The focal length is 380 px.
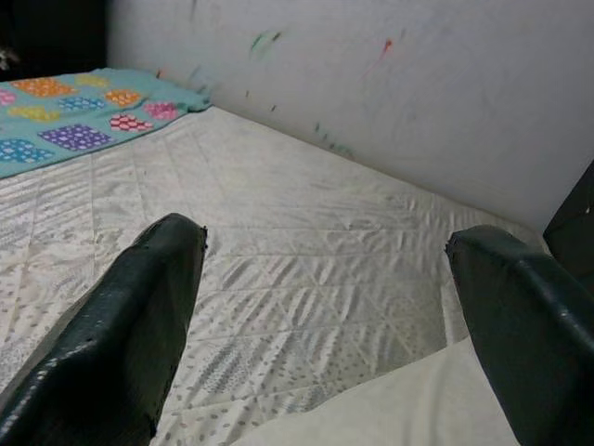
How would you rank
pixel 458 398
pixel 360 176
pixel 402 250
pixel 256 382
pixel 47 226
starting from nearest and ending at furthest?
pixel 458 398, pixel 256 382, pixel 47 226, pixel 402 250, pixel 360 176

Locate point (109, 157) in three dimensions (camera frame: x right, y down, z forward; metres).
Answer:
(-0.441, -0.148, 0.895)

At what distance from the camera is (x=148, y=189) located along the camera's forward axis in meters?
0.82

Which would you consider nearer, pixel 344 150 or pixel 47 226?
pixel 47 226

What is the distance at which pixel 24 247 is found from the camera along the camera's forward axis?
592mm

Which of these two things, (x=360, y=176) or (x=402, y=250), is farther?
(x=360, y=176)

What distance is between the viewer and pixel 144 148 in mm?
982

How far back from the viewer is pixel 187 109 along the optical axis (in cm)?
126.8

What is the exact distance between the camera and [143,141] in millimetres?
1011

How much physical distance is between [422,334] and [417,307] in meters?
0.07

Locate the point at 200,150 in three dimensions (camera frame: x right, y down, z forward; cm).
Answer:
(-26.6, -19.1, 105.0)

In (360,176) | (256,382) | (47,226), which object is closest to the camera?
(256,382)

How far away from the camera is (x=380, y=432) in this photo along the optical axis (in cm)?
33.9

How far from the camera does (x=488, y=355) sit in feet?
0.28

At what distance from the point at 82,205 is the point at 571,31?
47.99 inches

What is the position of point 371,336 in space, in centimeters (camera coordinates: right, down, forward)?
(12.6, 19.3, 62.2)

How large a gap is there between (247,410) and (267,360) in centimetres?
7.8

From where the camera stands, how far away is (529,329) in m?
0.07

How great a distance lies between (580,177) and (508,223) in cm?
22.4

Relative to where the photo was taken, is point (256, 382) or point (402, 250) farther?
point (402, 250)

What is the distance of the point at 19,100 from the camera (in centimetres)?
101.8

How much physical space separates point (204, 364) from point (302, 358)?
0.14 m

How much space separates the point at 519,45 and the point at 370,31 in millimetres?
412
